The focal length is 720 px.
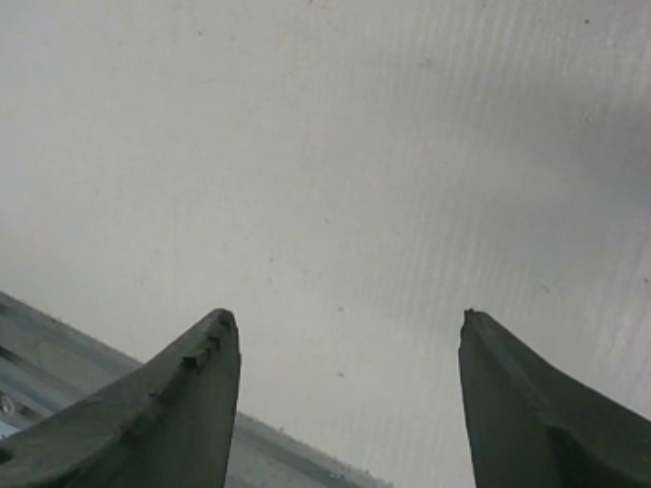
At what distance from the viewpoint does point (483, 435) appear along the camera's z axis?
0.119m

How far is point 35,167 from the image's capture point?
0.381 m

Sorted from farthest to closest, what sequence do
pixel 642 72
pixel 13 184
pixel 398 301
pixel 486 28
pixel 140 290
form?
pixel 13 184 > pixel 140 290 > pixel 398 301 > pixel 486 28 > pixel 642 72

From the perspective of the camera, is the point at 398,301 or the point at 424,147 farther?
the point at 398,301

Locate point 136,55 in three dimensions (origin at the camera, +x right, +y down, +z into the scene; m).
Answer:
(-0.084, -0.084, 0.323)

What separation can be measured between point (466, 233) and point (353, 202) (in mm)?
48

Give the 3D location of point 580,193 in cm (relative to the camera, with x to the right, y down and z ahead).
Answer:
(8.3, -1.6, 22.7)

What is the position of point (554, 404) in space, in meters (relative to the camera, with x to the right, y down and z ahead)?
(0.030, 0.021, 0.092)

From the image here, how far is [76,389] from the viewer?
40.8 cm

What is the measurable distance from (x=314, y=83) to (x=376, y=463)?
0.158 meters

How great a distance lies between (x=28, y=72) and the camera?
1.205 feet

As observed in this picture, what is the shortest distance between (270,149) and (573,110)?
0.123 m

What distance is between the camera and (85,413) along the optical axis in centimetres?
9.2

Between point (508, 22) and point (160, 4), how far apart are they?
156 millimetres

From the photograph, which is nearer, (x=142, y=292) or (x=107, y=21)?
(x=107, y=21)

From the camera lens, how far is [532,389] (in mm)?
97

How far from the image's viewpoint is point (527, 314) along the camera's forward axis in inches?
9.71

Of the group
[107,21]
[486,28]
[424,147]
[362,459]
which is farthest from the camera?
[107,21]

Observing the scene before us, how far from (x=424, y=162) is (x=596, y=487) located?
0.651ft

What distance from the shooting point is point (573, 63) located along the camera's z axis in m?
0.220

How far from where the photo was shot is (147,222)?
1.126 ft

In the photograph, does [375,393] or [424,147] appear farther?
[375,393]

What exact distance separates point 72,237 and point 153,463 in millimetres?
315
